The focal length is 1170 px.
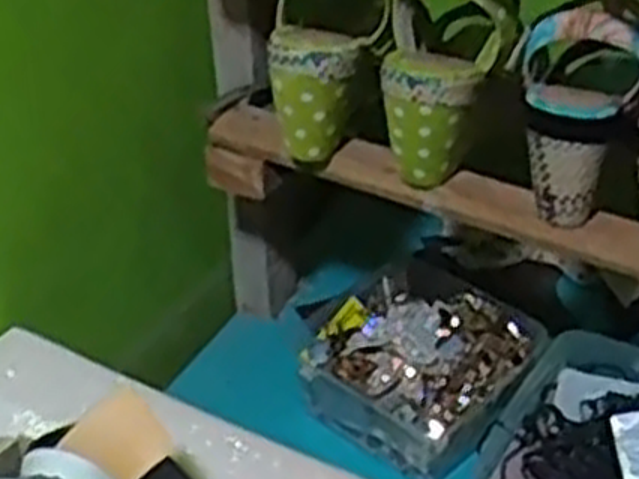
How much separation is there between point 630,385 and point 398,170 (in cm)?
28.3

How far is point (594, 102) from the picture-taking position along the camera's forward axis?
672 mm

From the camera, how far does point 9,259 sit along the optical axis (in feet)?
2.670

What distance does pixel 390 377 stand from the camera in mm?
885

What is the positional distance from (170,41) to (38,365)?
0.244 m

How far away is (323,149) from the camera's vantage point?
2.565 ft

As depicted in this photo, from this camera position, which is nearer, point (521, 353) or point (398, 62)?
point (398, 62)

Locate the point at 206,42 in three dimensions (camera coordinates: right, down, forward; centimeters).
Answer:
(-8.3, -14.5, 86.6)

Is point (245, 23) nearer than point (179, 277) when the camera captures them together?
Yes

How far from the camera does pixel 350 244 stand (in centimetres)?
114.5

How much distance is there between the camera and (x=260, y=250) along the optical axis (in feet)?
3.277

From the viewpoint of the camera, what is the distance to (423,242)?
1.109 metres

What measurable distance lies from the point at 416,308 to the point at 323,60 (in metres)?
0.256

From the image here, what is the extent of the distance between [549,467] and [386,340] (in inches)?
6.25

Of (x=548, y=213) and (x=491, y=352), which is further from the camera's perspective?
(x=491, y=352)

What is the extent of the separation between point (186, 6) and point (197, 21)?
0.058 feet

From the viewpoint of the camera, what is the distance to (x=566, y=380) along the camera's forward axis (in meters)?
0.918

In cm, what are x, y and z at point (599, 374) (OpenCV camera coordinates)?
(22.7, 10.9, 93.4)

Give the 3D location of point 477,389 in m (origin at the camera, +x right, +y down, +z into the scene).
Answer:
(0.121, 0.115, 0.888)

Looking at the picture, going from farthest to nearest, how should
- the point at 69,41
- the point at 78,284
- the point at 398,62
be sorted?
the point at 78,284, the point at 69,41, the point at 398,62

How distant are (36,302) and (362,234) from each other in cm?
38.5

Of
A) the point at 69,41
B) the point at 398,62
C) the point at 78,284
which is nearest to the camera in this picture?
the point at 398,62

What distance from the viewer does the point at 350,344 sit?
2.970 feet
